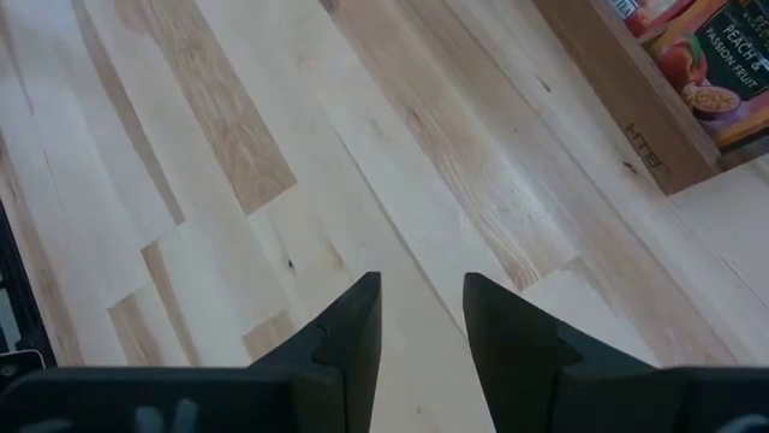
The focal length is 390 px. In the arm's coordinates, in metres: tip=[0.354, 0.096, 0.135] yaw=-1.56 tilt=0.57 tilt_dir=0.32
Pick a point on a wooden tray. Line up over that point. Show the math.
Wooden tray: pixel (677, 149)
Going straight down, the gripper lands at: (446, 288)
Offset right in the image ≈ 0.131 m
Offset up in the image ≈ 0.076 m
Image right, in the arm's axes = (cos(yaw), sin(yaw)) = (cos(-1.56), sin(-1.56)) = (0.011, -1.000)
Image up, in the arm's axes = (-sin(yaw), cos(yaw)) = (1.000, 0.011)
Move = offset right × image right + offset up × image up = 0.131 × (0.011, -1.000) + 0.076 × (1.000, 0.011) = (0.077, -0.130) m
Target = tip + move = (0.354, 0.096) + (0.077, -0.130) = (0.431, -0.034) m
Length of the move = √(0.077² + (-0.130)²) = 0.151 m
Already lined up (within 0.02 m)? 0.151 ≥ 0.02, so no
